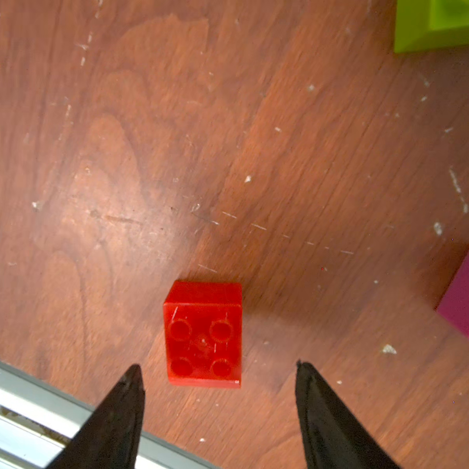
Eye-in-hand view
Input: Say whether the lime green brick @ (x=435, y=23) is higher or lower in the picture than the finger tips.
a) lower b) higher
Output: b) higher
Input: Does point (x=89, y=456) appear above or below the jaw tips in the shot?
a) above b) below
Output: b) below
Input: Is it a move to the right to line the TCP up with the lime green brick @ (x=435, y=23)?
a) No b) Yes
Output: b) Yes
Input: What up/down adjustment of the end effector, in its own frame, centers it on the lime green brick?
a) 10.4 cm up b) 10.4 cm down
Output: a) 10.4 cm up
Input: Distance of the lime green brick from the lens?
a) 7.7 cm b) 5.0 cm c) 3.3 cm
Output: a) 7.7 cm
